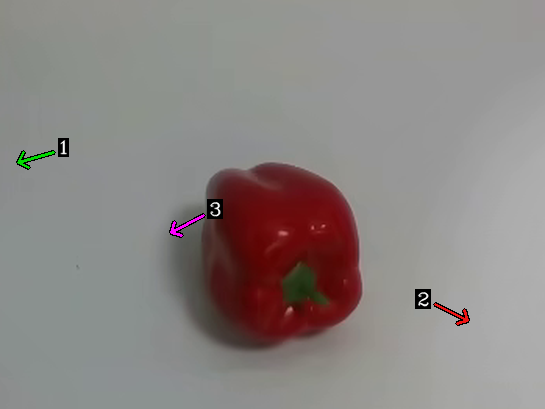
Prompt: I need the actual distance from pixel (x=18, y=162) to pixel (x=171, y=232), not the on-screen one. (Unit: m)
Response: 0.102 m

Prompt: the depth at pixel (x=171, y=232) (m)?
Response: 0.498 m

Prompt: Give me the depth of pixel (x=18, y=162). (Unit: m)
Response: 0.526 m

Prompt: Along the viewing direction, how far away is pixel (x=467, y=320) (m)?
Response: 0.469 m

